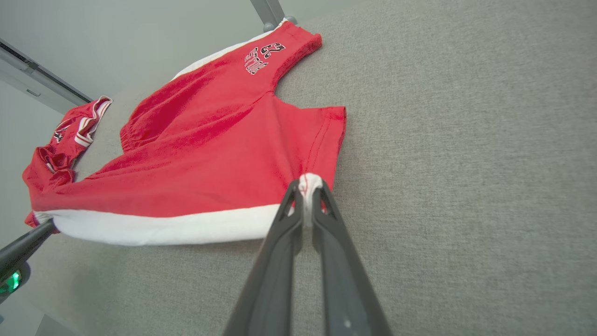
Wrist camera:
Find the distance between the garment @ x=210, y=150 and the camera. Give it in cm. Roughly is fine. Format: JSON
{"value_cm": 25}

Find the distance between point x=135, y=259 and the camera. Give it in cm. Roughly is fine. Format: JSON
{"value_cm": 26}

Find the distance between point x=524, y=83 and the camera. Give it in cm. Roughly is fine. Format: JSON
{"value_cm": 17}

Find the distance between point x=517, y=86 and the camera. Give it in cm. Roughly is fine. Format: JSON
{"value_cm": 17}

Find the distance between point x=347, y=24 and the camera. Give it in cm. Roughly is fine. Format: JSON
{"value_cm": 30}

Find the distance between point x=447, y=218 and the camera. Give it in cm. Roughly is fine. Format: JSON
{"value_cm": 15}

